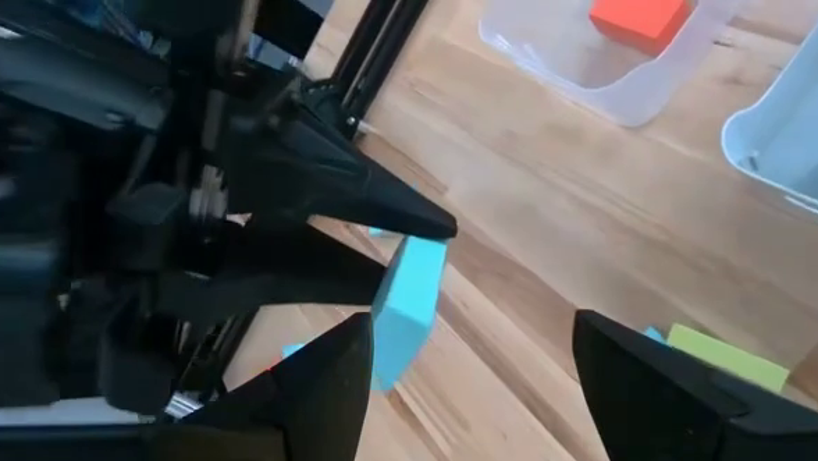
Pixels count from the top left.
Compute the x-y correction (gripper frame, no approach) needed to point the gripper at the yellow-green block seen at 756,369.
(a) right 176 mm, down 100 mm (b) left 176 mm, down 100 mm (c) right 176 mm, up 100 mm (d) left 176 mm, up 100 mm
a
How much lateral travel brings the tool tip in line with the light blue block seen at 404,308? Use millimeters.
left 19 mm
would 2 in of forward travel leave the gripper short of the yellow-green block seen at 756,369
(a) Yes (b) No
a
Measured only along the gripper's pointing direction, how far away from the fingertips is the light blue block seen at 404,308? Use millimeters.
14 mm
